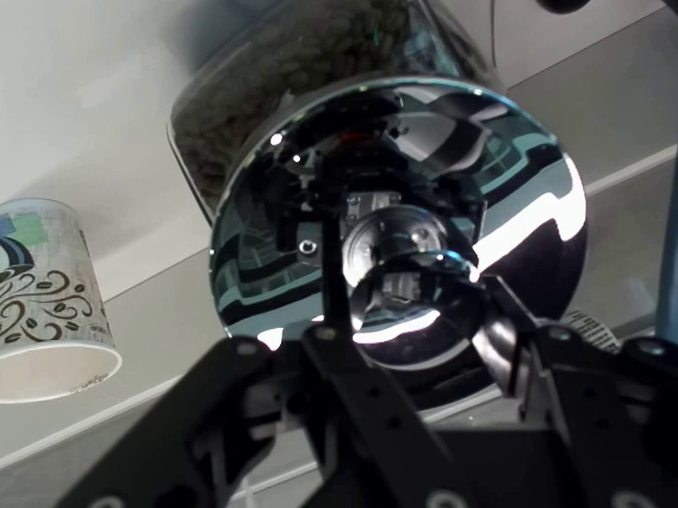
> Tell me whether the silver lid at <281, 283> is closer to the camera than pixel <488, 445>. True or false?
False.
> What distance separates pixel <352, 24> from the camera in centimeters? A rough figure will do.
Somewhere near 21 cm.
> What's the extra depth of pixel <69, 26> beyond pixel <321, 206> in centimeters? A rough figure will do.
Approximately 7 cm.
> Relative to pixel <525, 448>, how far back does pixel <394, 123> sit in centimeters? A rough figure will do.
Close to 8 cm.
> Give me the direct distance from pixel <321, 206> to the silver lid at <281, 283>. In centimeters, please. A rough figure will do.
The distance is about 3 cm.
